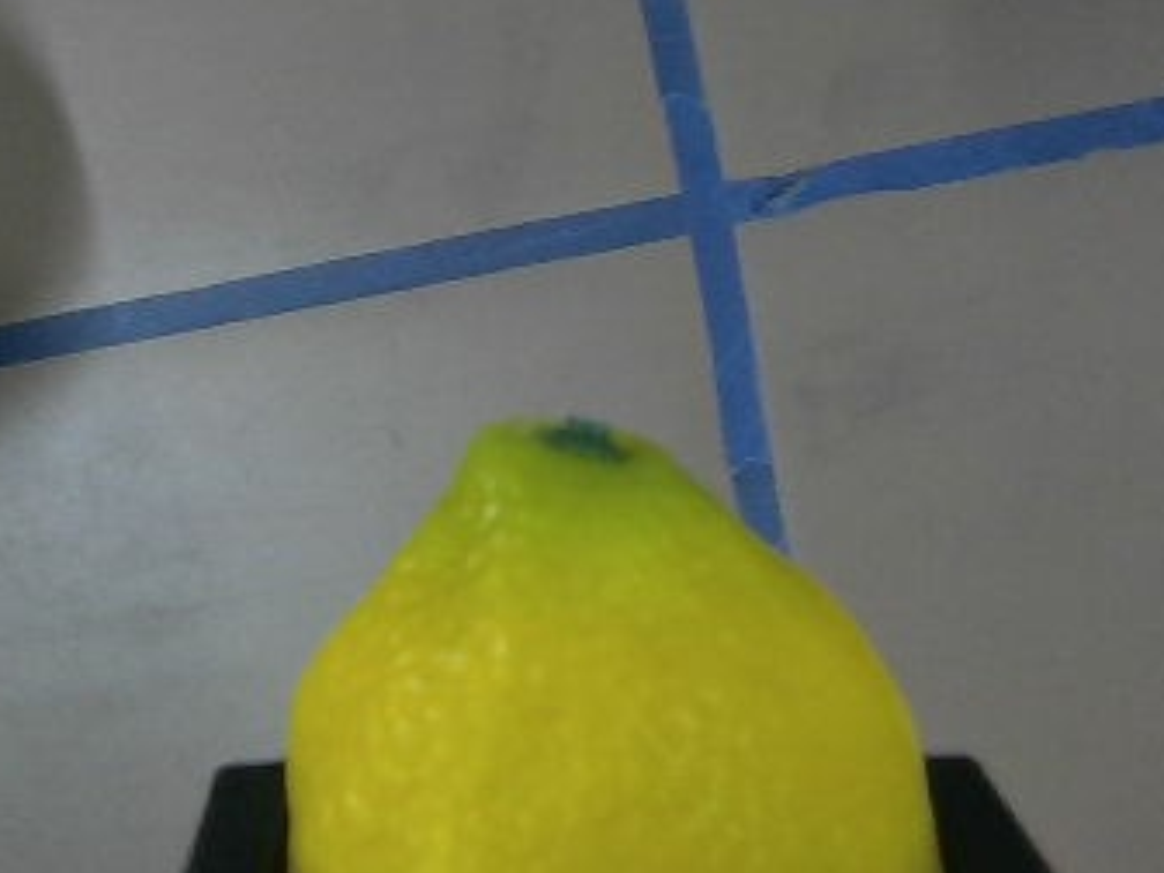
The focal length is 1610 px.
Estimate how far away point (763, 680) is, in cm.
13.2
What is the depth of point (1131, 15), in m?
0.34
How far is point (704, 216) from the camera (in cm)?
36.1
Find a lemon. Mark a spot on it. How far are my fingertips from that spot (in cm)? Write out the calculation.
Where the fingertips would meet: pixel (593, 843), depth ≈ 16.0 cm
Lemon: pixel (618, 836), depth ≈ 12.4 cm
Forward = object depth - fingertip depth = 12.4 - 16.0 = -3.6 cm
Right of the fingertips ≈ -0.1 cm
Down from the fingertips ≈ -1.3 cm
Total distance = √(forward² + right² + down²) = √((-3.6)² + (-0.1)² + (-1.3)²) = 3.8 cm
